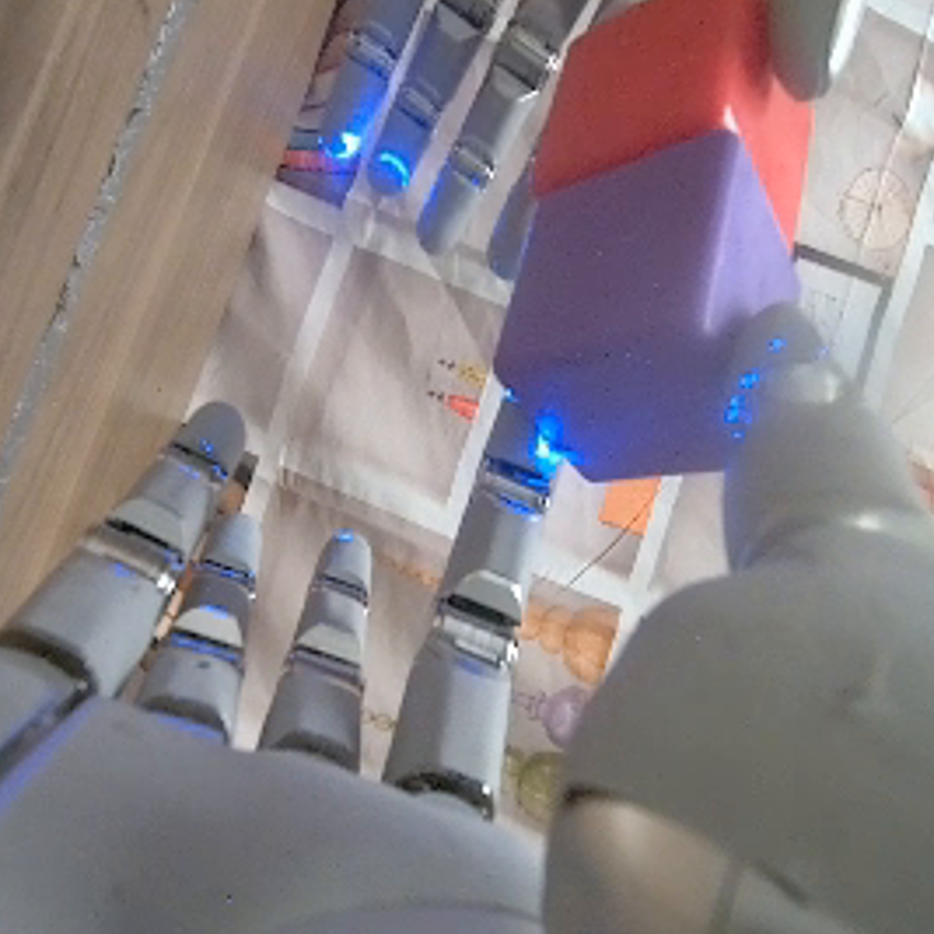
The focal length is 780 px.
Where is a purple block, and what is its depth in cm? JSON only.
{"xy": [655, 267], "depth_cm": 12.2}
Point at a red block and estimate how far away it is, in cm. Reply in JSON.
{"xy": [669, 68], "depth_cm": 13.5}
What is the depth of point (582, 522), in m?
0.619
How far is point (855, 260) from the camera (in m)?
0.636
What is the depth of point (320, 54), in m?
0.608
